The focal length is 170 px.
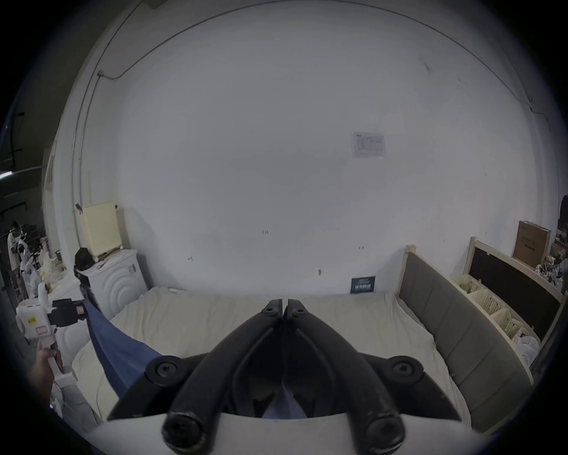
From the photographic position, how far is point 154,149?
1030 mm

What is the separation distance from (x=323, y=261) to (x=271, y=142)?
2.670ft

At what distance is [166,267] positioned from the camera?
125.6cm

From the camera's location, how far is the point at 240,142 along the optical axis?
95.6cm

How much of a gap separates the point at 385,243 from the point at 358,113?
850 mm

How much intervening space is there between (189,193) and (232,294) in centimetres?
82.4

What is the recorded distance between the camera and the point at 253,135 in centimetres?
93.7

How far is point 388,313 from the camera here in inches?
30.15

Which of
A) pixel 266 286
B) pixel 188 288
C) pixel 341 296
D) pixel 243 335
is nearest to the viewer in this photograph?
pixel 243 335

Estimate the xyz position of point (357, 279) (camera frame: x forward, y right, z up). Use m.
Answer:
(1.055, 0.505, -0.353)

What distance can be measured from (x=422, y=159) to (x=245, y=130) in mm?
1194

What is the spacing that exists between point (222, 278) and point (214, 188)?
2.177 feet

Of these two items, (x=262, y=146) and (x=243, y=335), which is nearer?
(x=243, y=335)

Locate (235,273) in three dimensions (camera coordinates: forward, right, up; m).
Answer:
(1.159, -0.352, -0.333)

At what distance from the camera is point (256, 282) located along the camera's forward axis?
45.33 inches

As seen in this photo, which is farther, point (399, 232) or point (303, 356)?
point (399, 232)

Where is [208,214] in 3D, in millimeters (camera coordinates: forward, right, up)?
(1088, -522, 91)

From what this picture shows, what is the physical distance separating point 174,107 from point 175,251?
1193mm

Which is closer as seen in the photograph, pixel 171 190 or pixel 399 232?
pixel 399 232

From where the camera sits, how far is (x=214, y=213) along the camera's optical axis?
1.080m

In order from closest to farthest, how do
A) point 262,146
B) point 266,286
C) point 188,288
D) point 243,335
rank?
1. point 243,335
2. point 262,146
3. point 266,286
4. point 188,288

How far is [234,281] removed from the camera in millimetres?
1175

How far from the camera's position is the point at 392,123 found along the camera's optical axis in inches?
31.59
